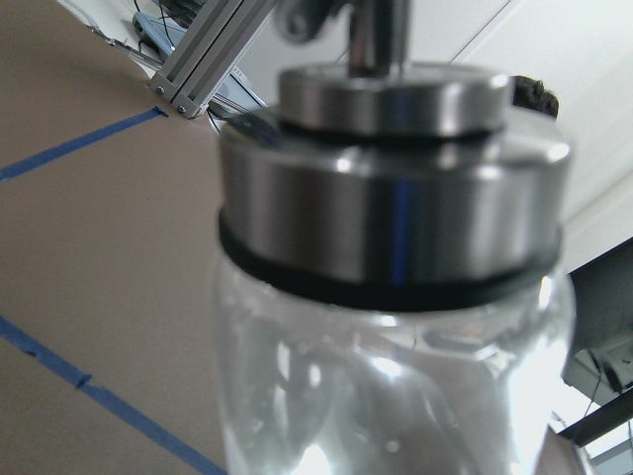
* **the spot at (42, 390) camera depth:** 232mm
* **the spot at (573, 435) camera depth:** 836mm
* **the spot at (198, 338) camera depth:** 336mm
* **the spot at (86, 283) camera depth:** 298mm
* **the spot at (83, 230) camera depth:** 328mm
* **the spot at (174, 147) camera depth:** 503mm
* **depth reading for the spot at (18, 441):** 209mm
